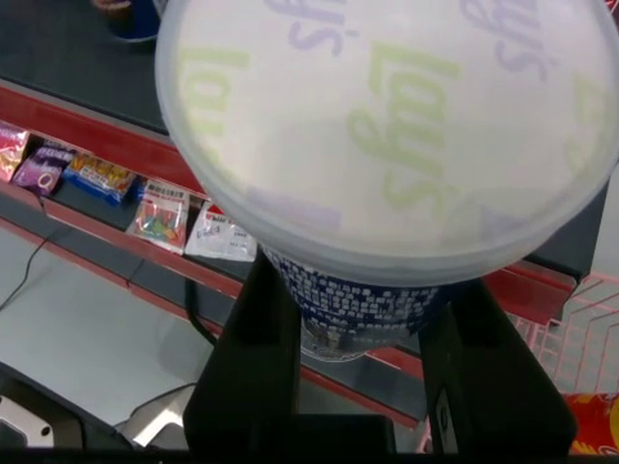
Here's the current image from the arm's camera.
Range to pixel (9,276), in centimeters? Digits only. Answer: 139
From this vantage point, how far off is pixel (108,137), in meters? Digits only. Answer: 0.37
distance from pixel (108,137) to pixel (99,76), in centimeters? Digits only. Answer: 7
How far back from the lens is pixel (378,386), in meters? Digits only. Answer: 1.01
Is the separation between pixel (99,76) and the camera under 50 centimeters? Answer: Yes.
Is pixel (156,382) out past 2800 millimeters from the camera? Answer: No.
